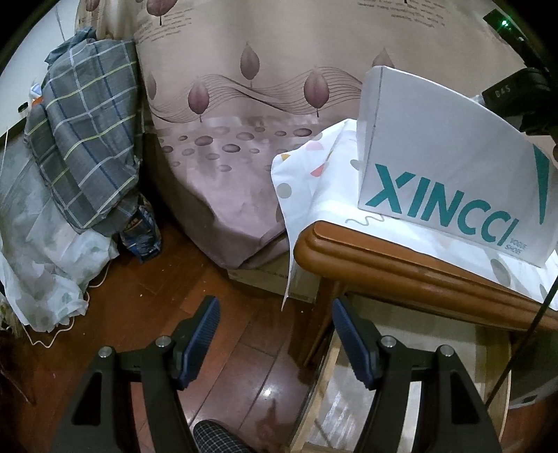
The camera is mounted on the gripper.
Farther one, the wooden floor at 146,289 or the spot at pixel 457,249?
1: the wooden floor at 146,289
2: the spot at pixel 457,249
1
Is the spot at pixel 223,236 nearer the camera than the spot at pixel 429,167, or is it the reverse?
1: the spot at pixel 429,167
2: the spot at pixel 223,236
1
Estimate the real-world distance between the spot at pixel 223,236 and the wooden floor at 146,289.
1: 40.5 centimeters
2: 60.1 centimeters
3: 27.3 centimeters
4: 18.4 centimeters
1
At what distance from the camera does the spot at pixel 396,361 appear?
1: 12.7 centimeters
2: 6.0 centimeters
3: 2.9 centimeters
2
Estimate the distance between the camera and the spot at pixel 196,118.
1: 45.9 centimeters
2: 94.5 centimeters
1
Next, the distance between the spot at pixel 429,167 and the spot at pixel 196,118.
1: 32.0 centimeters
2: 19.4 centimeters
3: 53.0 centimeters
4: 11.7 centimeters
3
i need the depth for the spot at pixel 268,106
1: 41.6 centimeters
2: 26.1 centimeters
1
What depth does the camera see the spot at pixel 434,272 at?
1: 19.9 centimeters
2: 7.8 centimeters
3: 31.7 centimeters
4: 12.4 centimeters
4
